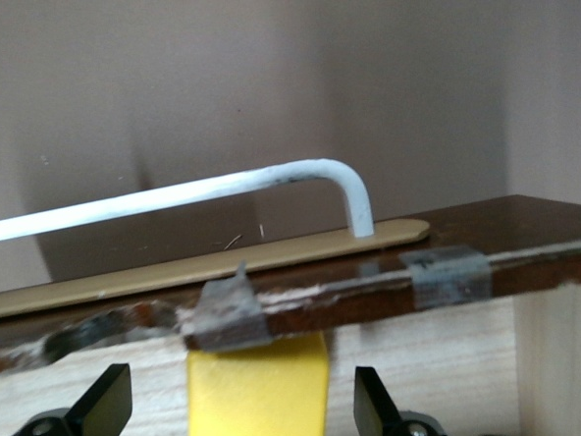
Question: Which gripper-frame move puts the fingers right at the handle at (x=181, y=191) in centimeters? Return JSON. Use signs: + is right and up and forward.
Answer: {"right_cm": -2, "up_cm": 8, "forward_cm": -1}

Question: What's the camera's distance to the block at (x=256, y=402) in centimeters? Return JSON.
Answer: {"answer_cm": 15}

